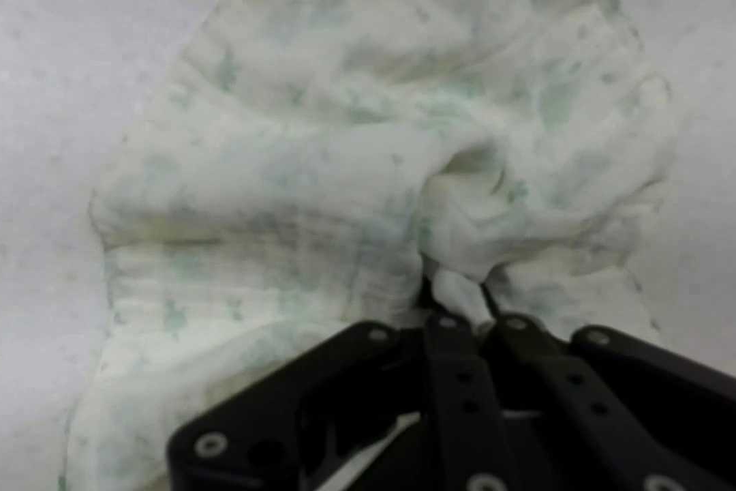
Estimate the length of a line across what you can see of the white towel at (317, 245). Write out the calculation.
Physical size ≈ 17.1 cm
Opposite edges: (102, 245), (635, 245)
Size in the image = 635 - 102 = 533 px
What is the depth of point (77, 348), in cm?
17.7
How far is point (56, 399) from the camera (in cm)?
18.4
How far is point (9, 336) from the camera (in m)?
0.173
